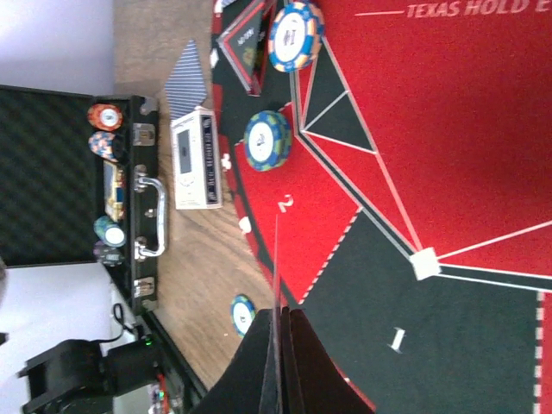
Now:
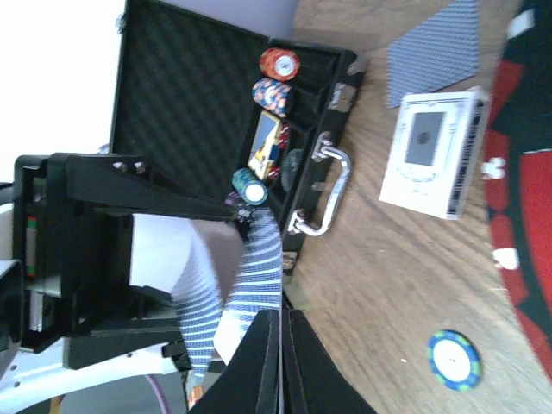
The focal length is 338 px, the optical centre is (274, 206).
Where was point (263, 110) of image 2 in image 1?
[103, 160]
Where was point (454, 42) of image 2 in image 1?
[192, 76]
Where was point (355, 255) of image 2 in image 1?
[185, 262]
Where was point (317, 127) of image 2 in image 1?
[130, 163]
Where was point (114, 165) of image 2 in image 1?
out of view
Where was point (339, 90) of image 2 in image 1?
[138, 129]
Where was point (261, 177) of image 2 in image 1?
[115, 219]
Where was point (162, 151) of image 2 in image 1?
[15, 220]
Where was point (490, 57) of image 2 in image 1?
[209, 83]
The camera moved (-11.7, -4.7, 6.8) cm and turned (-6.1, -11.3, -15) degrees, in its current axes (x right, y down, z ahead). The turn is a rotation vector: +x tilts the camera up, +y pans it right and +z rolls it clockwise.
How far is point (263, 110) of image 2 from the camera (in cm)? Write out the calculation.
Match in image 1: (103, 160)
Lens distortion: small
With the camera's turn undone = (103, 160) rotated by (6.1, 11.3, 15) degrees = (197, 95)
Shift in x = 197 - 263 = -66 px
Pixels from centre = 197 - 274 = -77 px
Depth = (focal length · move right - pixels from centre · move ahead) / shift = (338 · (-11.7) - (-77) · 6.8) / (-66) = (-3954.6 - (-523.6)) / (-66) = -3431 / (-66) = 52.0 cm
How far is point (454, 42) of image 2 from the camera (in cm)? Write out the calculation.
Match in image 1: (192, 76)
Lens distortion: small
With the camera's turn undone = (192, 76) rotated by (6.1, 11.3, 15) degrees = (299, 27)
Shift in x = 299 - 454 = -155 px
Pixels from centre = 299 - 274 = 25 px
Depth = (focal length · move right - pixels from centre · move ahead) / shift = (338 · (-11.7) - 25 · 6.8) / (-155) = (-3954.6 - 170) / (-155) = -4124.6 / (-155) = 26.6 cm
